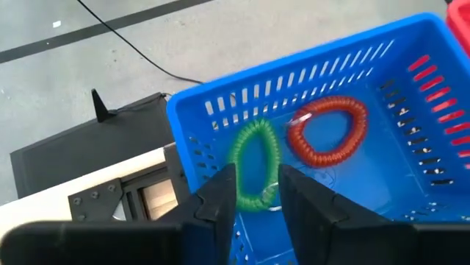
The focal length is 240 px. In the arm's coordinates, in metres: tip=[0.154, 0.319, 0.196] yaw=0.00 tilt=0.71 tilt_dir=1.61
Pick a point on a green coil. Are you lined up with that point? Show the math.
Green coil: at (257, 202)
Where the gripper would land if it went straight down: (255, 190)
Error right in the image ≈ 0.001 m
Error up in the image ≈ -0.008 m
Image right, in the arm's axes = (cos(yaw), sin(yaw)) = (cos(0.00), sin(0.00)) = (1.000, 0.000)
Image up, in the arm's axes = (-sin(yaw), cos(yaw)) = (0.000, 1.000)
Move = error right · image right + error up · image up = 0.001 · (1.000, 0.000) + (-0.008) · (0.000, 1.000) = (0.001, -0.008) m
Goal = tip + move = (0.154, 0.319) + (0.001, -0.008) = (0.155, 0.311) m
Length of the move = √(0.001² + (-0.008)²) = 0.008 m
Lined up (within 0.02 m)? 0.008 < 0.02, so yes
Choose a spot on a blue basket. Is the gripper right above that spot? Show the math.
Blue basket: at (397, 66)
Where the gripper would land if it went straight down: (255, 190)
Error right in the image ≈ 0.094 m
Error up in the image ≈ 0.074 m
Image right, in the arm's axes = (cos(yaw), sin(yaw)) = (cos(0.00), sin(0.00)) = (1.000, 0.000)
Image up, in the arm's axes = (-sin(yaw), cos(yaw)) = (0.000, 1.000)
Move = error right · image right + error up · image up = 0.094 · (1.000, 0.000) + 0.074 · (0.000, 1.000) = (0.094, 0.074) m
Goal = tip + move = (0.154, 0.319) + (0.094, 0.074) = (0.248, 0.393) m
Length of the move = √(0.094² + 0.074²) = 0.120 m
Lined up (within 0.02 m)? 0.120 ≥ 0.02, so no
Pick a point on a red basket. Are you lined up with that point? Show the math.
Red basket: at (457, 18)
Where the gripper would land if it went straight down: (255, 190)
Error right in the image ≈ 0.110 m
Error up in the image ≈ 0.083 m
Image right, in the arm's axes = (cos(yaw), sin(yaw)) = (cos(0.00), sin(0.00)) = (1.000, 0.000)
Image up, in the arm's axes = (-sin(yaw), cos(yaw)) = (0.000, 1.000)
Move = error right · image right + error up · image up = 0.110 · (1.000, 0.000) + 0.083 · (0.000, 1.000) = (0.110, 0.083) m
Goal = tip + move = (0.154, 0.319) + (0.110, 0.083) = (0.264, 0.402) m
Length of the move = √(0.110² + 0.083²) = 0.138 m
Lined up (within 0.02 m)? 0.138 ≥ 0.02, so no
